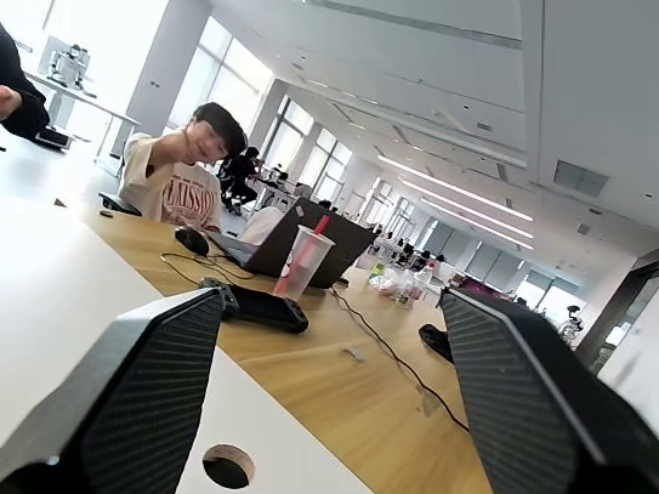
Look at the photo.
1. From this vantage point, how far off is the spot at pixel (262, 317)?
~0.632 m
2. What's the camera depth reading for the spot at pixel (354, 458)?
~0.409 m
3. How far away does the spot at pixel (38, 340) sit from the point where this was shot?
~0.355 m
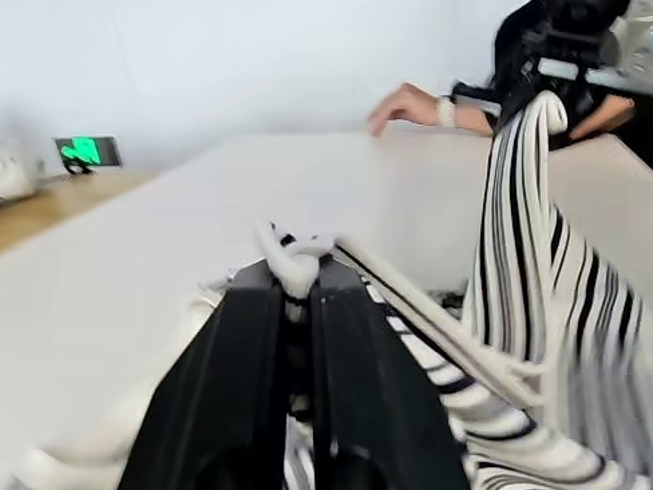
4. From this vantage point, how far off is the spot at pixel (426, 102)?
~0.819 m
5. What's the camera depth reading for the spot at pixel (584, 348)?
~0.244 m
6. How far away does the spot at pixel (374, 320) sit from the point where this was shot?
~0.069 m
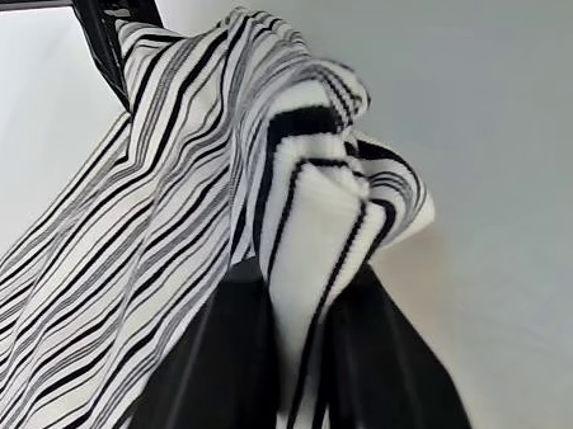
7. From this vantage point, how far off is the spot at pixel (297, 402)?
~0.068 m
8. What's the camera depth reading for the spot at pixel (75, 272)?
~0.203 m
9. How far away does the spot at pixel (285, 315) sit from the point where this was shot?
~0.065 m
